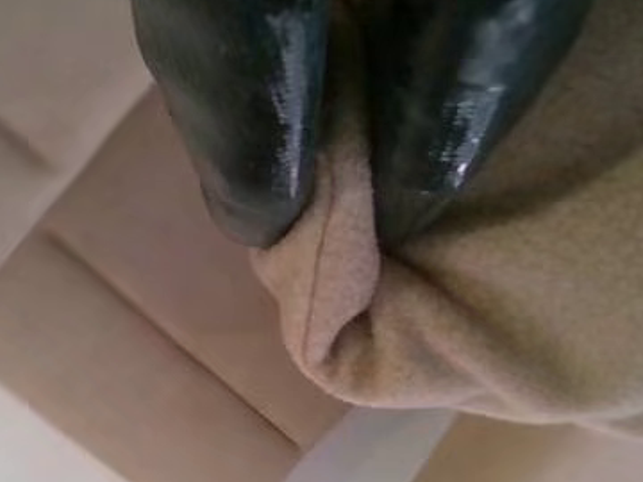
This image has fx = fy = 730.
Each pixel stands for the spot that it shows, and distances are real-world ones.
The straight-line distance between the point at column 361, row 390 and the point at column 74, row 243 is 30 inches.
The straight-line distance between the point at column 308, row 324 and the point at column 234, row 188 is 1 inch.
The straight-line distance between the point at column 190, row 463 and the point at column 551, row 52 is 34 inches.
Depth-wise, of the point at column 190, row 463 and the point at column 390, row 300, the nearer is the point at column 390, row 300.
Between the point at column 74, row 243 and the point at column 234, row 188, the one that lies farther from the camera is the point at column 74, row 243.
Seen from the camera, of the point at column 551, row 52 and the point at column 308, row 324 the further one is the point at column 308, row 324.
